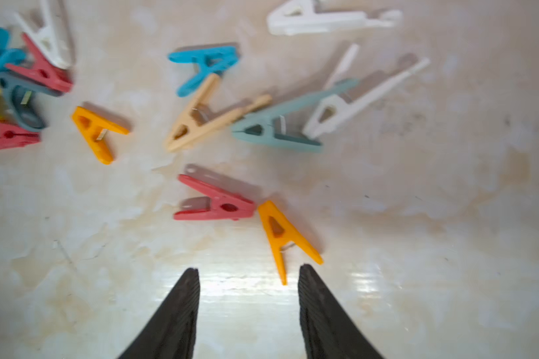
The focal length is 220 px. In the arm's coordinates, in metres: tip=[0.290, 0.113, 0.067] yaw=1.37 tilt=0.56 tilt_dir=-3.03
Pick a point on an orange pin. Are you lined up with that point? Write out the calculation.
Orange pin: pixel (282, 237)
Where the gripper would land: (267, 244)
Error right in the image ≈ 0.010 m
Error up in the image ≈ 0.005 m
Image right, in the arm's axes = (cos(yaw), sin(yaw)) = (cos(1.37), sin(1.37)) = (0.199, 0.980)
Image up, in the arm's axes = (-sin(yaw), cos(yaw)) = (-0.980, 0.199)
Move = error right × image right + error up × image up = 0.010 × (0.199, 0.980) + 0.005 × (-0.980, 0.199) = (-0.003, 0.011) m
Goal = tip + move = (0.290, 0.113) + (-0.003, 0.011) = (0.287, 0.124) m
Distance to move = √((-0.003)² + 0.011²) = 0.011 m
Lined up (within 0.02 m)? 0.011 < 0.02, so yes
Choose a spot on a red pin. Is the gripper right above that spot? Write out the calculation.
Red pin: pixel (217, 205)
Where the gripper would land: (267, 244)
Error right in the image ≈ -0.032 m
Error up in the image ≈ 0.024 m
Image right, in the arm's axes = (cos(yaw), sin(yaw)) = (cos(1.37), sin(1.37)) = (0.199, 0.980)
Image up, in the arm's axes = (-sin(yaw), cos(yaw)) = (-0.980, 0.199)
Move = error right × image right + error up × image up = -0.032 × (0.199, 0.980) + 0.024 × (-0.980, 0.199) = (-0.030, -0.027) m
Goal = tip + move = (0.290, 0.113) + (-0.030, -0.027) = (0.260, 0.086) m
Distance to move = √((-0.030)² + (-0.027)²) = 0.040 m
Lined up (within 0.02 m)? 0.040 ≥ 0.02, so no
